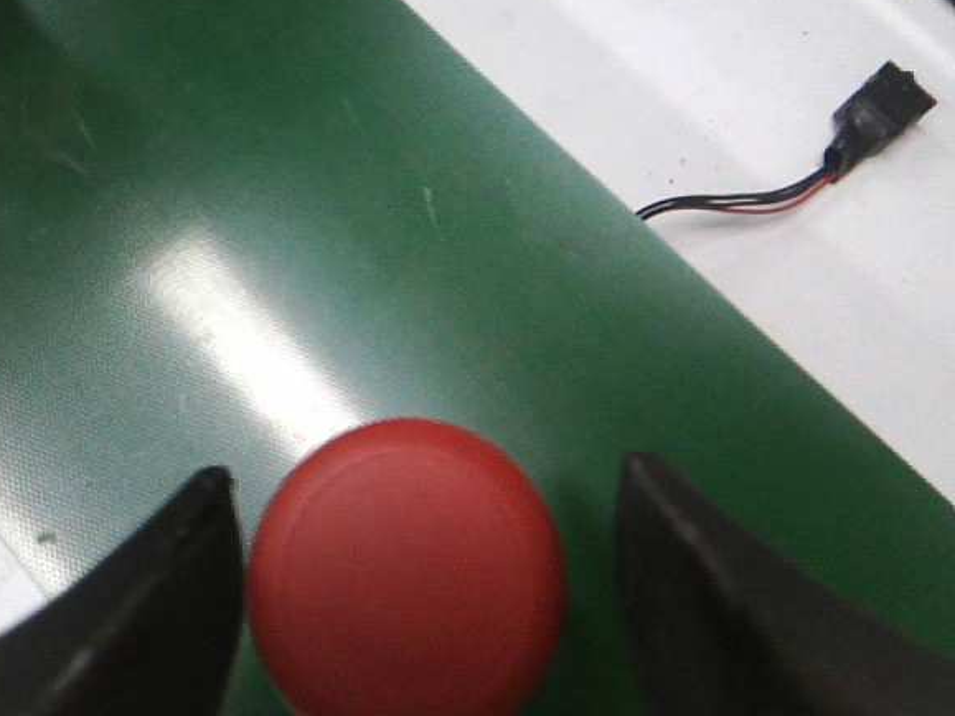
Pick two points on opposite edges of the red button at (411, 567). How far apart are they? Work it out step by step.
Physical size ~ 4.2 cm
Endpoints: (249, 567), (561, 567)
Size in pixels = 561 - 249 = 312 px
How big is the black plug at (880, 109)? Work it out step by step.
Physical size ~ 3.8 cm
Endpoints: (825, 158), (914, 80)
Size in pixels = sqrt((914 - 825)**2 + (158 - 80)**2) = 118 px
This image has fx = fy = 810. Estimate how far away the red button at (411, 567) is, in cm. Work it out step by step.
Depth = focal length * physical size / size in pixels = 810 * 4.2 / 312 = 10.9 cm
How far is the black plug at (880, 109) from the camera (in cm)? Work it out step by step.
Depth = focal length * physical size / size in pixels = 810 * 3.8 / 118 = 26.1 cm
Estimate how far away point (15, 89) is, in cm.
19.8
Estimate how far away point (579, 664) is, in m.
0.16
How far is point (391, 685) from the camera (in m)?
0.10
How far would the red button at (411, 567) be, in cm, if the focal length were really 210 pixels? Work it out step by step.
Depth = focal length * physical size / size in pixels = 210 * 4.2 / 312 = 2.8 cm
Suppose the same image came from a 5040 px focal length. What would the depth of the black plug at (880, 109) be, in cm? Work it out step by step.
Depth = focal length * physical size / size in pixels = 5040 * 3.8 / 118 = 162.3 cm
